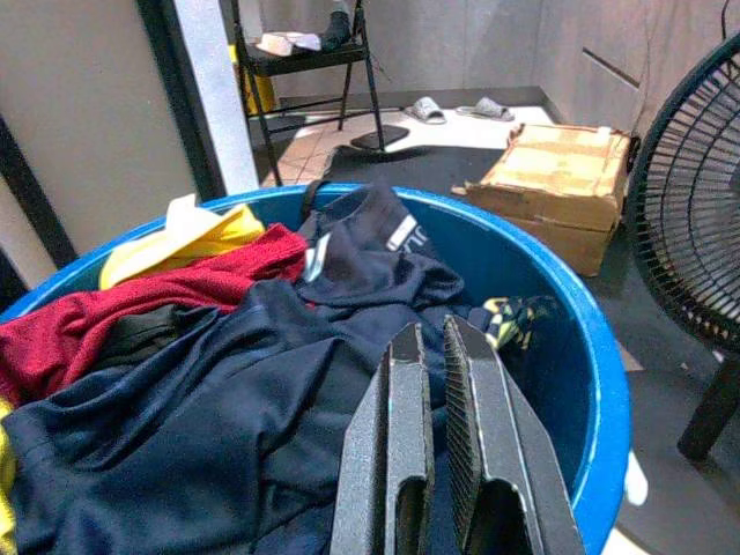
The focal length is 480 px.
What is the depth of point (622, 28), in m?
1.247
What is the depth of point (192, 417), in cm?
18.2
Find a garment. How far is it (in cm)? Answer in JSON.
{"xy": [197, 234], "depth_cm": 29.3}
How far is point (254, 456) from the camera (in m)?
0.174
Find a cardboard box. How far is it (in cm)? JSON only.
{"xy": [556, 184], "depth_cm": 101.3}
